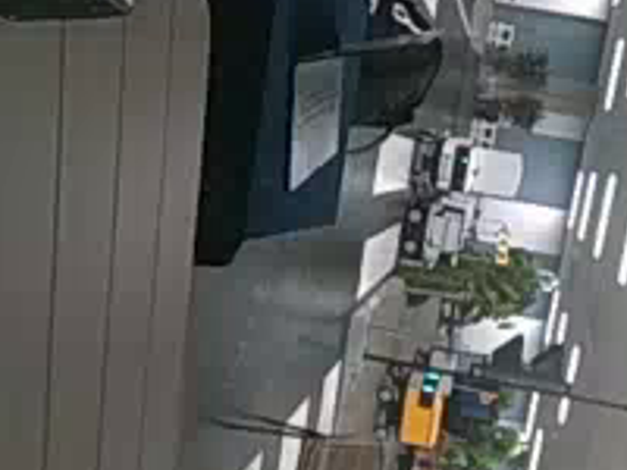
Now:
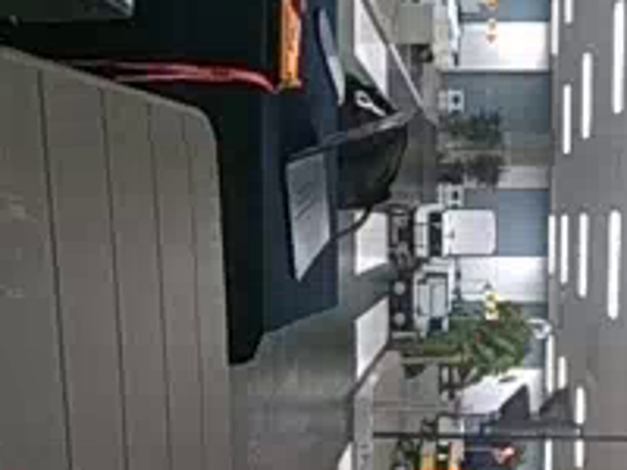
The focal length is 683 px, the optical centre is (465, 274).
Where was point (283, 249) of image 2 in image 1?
[280, 154]
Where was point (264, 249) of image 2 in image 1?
[258, 150]
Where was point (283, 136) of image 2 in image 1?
[297, 33]
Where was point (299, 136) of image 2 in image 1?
[315, 35]
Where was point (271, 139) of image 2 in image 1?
[281, 34]
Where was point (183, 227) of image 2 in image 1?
[154, 111]
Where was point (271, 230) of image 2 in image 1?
[268, 131]
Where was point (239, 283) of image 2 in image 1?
[227, 183]
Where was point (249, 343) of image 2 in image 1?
[227, 246]
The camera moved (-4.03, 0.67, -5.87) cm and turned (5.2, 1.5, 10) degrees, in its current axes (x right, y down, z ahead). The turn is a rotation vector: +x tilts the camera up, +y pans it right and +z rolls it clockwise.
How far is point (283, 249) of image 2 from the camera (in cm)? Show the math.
Same point in image 1: (280, 154)
Lens distortion: small
With the camera's turn undone = (280, 154) rotated by (-5.2, -1.5, -10) degrees = (250, 251)
Disparity in x = 250 - 283 = -33 px
Pixels from centre = 250 - 465 = -215 px
Depth = (focal length * move right - pixels from centre * move ahead) / disparity = (683 * (-4.03) - (-215) * (-5.87)) / (-33) = (-2752.49 - 1262.05) / (-33) = -4014.54 / (-33) = 121.7 cm
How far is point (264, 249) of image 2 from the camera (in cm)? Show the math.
Same point in image 1: (258, 150)
Lens distortion: small
With the camera's turn undone = (258, 150) rotated by (-5.2, -1.5, -10) degrees = (227, 251)
Disparity in x = 227 - 264 = -37 px
Pixels from centre = 227 - 465 = -238 px
Depth = (focal length * move right - pixels from centre * move ahead) / disparity = (683 * (-4.03) - (-238) * (-5.87)) / (-37) = (-2752.49 - 1397.06) / (-37) = -4149.55 / (-37) = 112.2 cm
